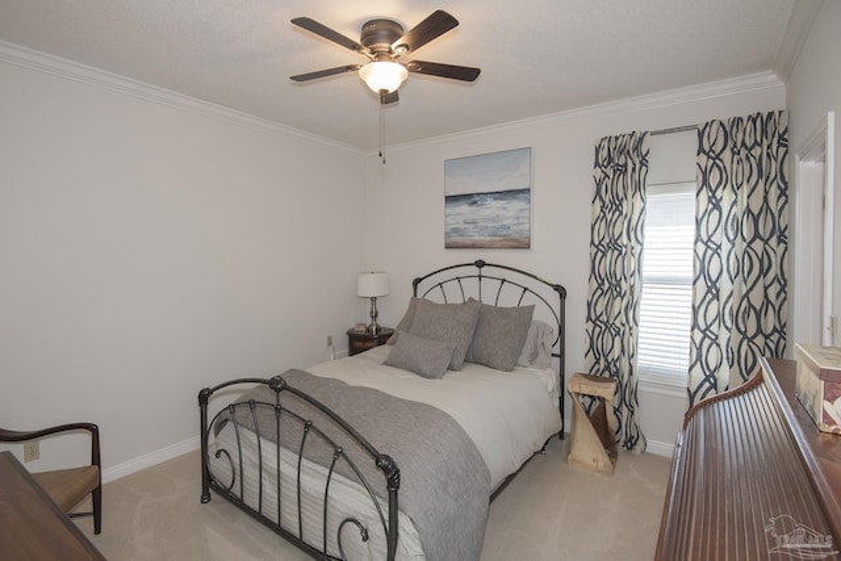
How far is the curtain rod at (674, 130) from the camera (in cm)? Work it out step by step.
Edges: (649, 133), (698, 127)
Real span: about 35.0 cm
Span in the image = sqrt((698 - 649)^2 + (133 - 127)^2) = 49 px
Focal length: about 420 px
Distance from the camera = focal length * real span / span in the image = 420 * 35.0 / 49 = 300.0 cm
